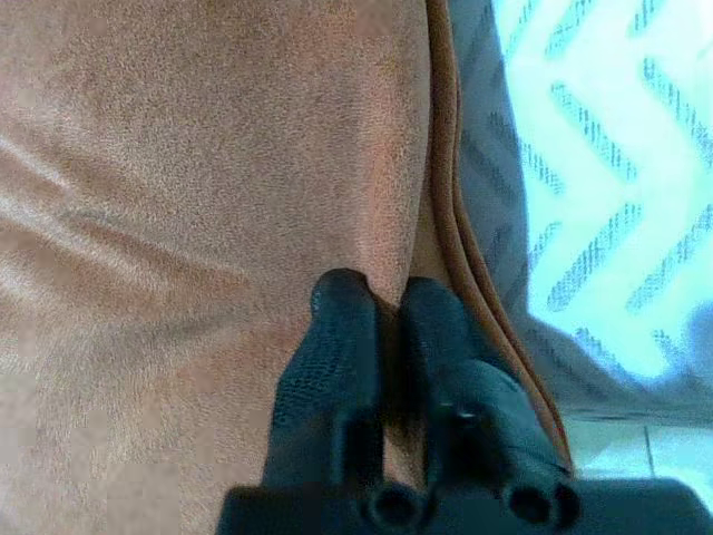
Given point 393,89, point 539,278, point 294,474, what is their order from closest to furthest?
1. point 294,474
2. point 393,89
3. point 539,278

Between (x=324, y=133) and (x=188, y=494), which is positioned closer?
(x=324, y=133)

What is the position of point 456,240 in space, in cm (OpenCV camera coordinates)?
(2.1, -0.5, 9.7)

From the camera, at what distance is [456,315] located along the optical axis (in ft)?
0.250

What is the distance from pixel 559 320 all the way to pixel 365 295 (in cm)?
5.7

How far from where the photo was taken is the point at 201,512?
0.403 feet

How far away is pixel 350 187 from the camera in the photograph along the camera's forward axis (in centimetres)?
9.5

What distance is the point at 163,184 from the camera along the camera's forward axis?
108mm

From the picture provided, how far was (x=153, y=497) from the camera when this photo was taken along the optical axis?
13.0 cm

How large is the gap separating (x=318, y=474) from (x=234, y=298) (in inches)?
2.34

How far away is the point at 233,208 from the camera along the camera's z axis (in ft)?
0.345

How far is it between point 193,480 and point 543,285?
10.5 cm

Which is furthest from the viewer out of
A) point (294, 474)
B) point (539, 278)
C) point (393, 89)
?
point (539, 278)

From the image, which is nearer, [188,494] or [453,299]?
[453,299]

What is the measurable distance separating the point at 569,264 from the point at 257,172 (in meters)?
0.077

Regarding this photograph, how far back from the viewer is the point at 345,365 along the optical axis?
0.066 meters

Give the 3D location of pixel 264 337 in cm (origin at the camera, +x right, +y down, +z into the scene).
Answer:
(-2.2, 1.8, 11.0)

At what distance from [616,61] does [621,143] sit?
17 millimetres

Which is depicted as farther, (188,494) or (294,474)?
(188,494)

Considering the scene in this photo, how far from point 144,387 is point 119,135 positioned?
0.067 m

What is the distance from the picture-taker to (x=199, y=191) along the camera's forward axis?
10.6cm

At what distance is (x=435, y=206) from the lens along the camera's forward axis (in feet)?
0.314

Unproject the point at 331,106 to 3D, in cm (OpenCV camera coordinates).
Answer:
(-0.5, -3.3, 9.3)
